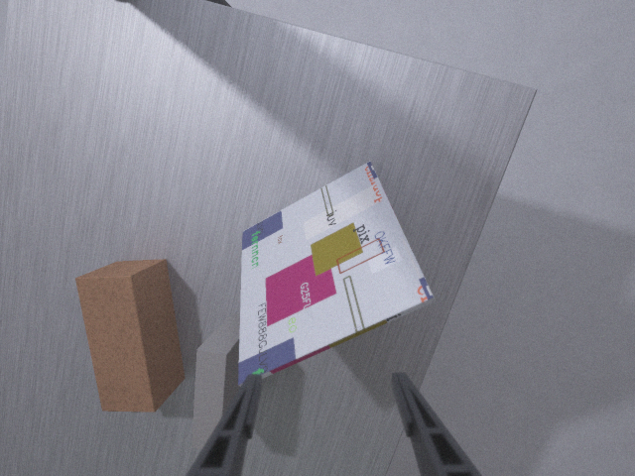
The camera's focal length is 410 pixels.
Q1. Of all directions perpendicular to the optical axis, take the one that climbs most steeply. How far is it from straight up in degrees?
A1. 76 degrees.

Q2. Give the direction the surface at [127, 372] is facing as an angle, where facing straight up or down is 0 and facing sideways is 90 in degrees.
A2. 0 degrees.

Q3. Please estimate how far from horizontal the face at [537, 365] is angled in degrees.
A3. 0 degrees.

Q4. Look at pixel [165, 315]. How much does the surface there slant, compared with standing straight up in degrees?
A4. 0 degrees.

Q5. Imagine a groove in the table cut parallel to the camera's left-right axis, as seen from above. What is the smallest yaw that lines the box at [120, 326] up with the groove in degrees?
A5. 85 degrees.

